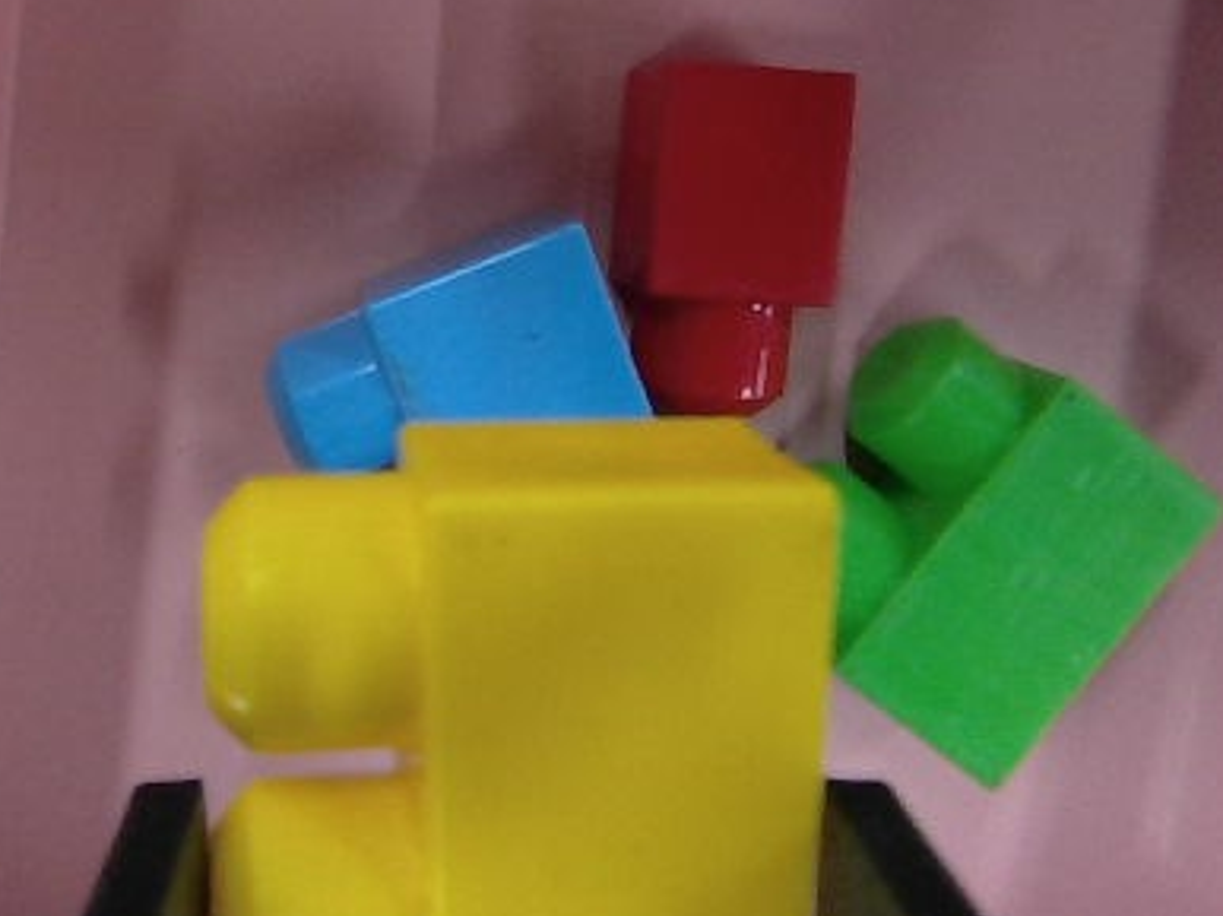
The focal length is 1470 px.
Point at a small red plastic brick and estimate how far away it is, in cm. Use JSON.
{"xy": [733, 160], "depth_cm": 24.0}
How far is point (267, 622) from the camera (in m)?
0.15
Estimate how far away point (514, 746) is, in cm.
15.0
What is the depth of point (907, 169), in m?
0.28
